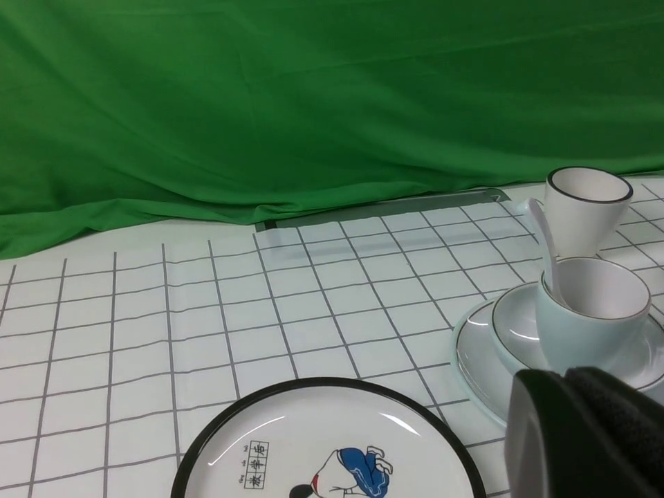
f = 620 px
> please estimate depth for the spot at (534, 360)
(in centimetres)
48 cm.
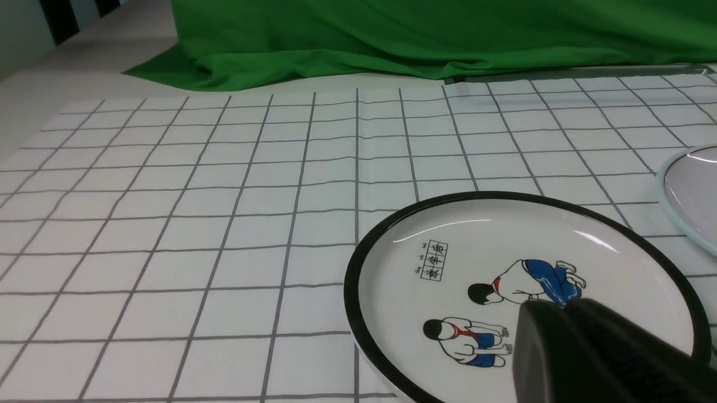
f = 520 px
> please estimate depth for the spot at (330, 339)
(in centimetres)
28 cm.
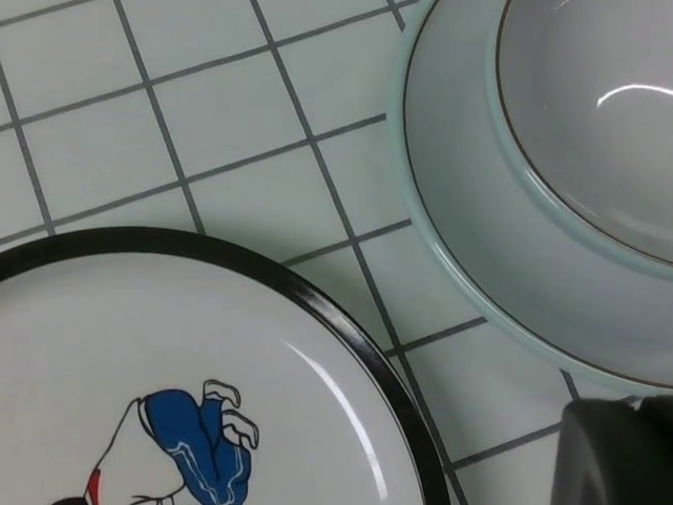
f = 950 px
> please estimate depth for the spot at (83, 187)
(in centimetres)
31 cm.
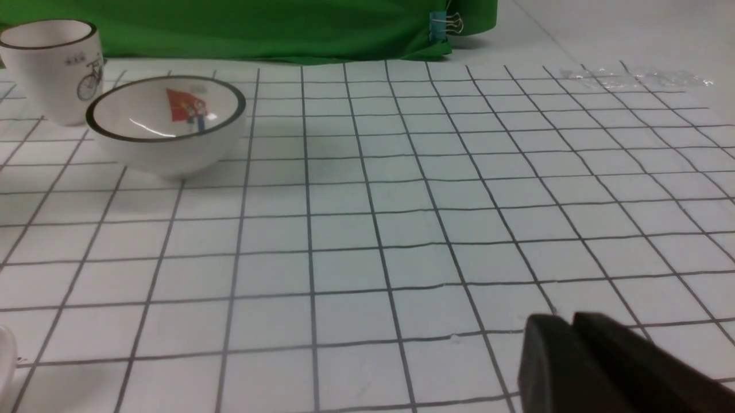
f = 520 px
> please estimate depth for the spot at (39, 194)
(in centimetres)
39 cm.
